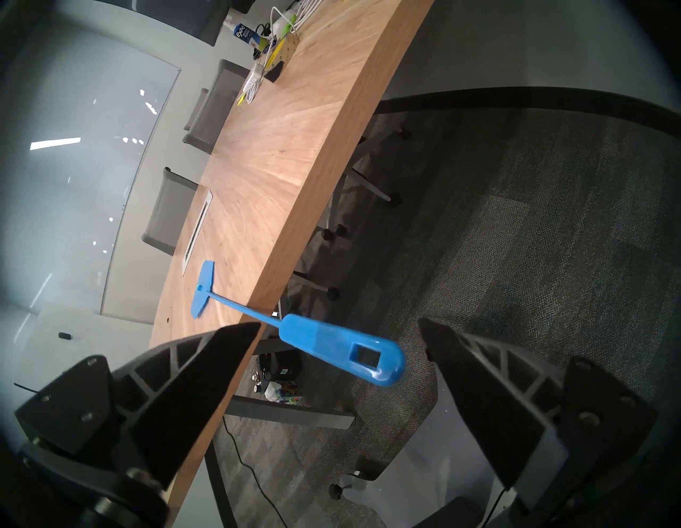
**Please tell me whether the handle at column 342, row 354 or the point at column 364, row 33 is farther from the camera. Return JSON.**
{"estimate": "point at column 364, row 33"}

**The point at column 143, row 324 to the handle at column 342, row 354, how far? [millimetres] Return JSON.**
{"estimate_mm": 3536}

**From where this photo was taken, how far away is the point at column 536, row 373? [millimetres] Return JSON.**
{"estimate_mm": 62}

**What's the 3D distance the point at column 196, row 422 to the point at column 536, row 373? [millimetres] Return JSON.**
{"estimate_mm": 101}

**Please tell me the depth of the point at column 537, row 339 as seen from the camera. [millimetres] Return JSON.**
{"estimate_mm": 629}

